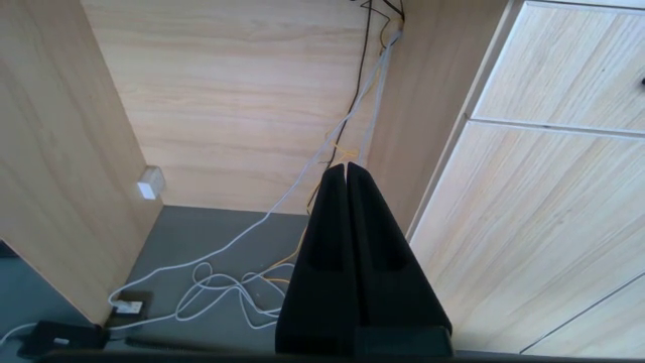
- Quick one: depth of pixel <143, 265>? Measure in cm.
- 111.9 centimeters.
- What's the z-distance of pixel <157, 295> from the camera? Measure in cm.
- 106.2 centimeters.
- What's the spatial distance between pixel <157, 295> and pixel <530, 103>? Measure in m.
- 1.105 meters.
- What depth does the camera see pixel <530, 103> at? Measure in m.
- 0.370 meters.
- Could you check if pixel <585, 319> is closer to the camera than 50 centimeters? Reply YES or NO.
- NO.
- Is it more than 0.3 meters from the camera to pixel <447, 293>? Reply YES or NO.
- YES.
